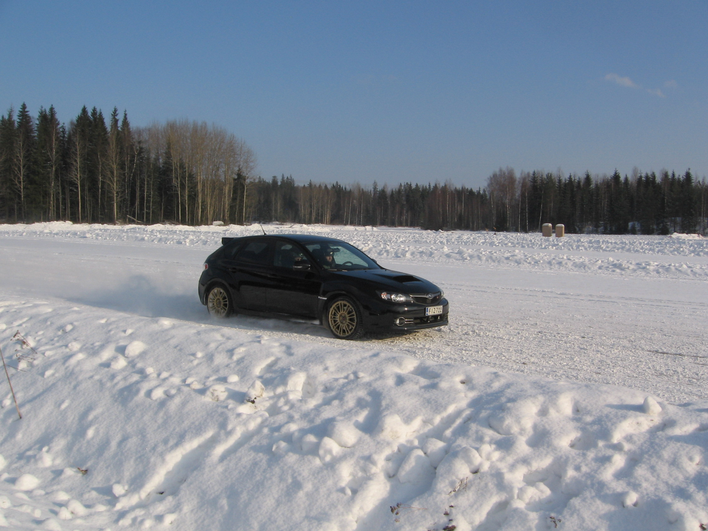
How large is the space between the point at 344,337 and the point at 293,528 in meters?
3.96

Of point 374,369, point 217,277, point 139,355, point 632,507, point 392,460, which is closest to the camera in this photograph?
point 632,507

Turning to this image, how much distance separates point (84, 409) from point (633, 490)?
476 cm

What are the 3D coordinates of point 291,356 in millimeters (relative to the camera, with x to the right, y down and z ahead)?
(-663, 966, 5488)

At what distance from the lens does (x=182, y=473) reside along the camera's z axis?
13.3ft

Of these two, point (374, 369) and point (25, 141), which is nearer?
point (374, 369)

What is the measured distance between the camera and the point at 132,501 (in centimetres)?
388

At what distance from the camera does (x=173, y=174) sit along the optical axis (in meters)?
62.2

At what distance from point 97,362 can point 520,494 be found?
15.5 ft

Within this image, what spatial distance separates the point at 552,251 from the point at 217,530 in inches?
841

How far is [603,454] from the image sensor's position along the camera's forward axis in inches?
137

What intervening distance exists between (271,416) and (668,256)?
21905 mm

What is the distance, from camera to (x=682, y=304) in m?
9.94

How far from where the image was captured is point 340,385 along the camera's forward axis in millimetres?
4762

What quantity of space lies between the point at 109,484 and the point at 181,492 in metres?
0.75

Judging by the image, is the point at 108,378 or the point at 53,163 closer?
the point at 108,378

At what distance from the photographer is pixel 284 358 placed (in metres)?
5.43

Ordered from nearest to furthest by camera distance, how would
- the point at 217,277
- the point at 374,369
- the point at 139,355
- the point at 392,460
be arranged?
the point at 392,460 < the point at 374,369 < the point at 139,355 < the point at 217,277

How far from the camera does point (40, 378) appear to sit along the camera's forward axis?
19.1ft

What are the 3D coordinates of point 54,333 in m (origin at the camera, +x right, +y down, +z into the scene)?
(-4.02, 0.91, 6.90)

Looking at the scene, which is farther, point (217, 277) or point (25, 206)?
point (25, 206)

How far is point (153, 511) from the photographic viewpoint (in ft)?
12.2

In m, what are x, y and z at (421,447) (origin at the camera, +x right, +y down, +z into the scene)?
(0.50, 1.35, 3.80)
